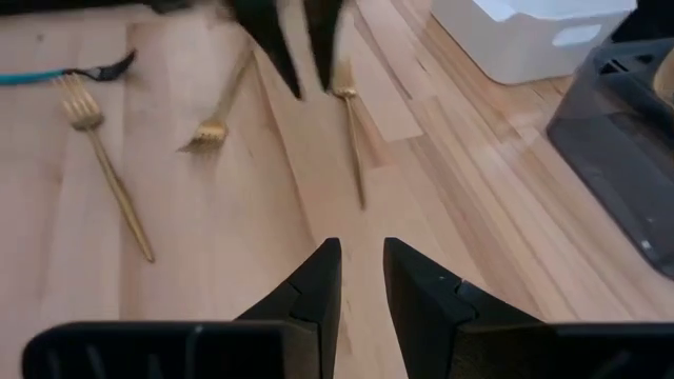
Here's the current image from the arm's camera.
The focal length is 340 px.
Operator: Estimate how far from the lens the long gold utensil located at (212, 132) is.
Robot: 31.3 cm
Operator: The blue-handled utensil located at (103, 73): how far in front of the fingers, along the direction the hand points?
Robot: 27.3 cm
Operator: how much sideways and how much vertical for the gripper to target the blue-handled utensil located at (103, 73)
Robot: 24.9 cm to the left; 4.7 cm up
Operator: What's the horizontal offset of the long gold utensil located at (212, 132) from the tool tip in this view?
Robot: 12.4 cm to the left
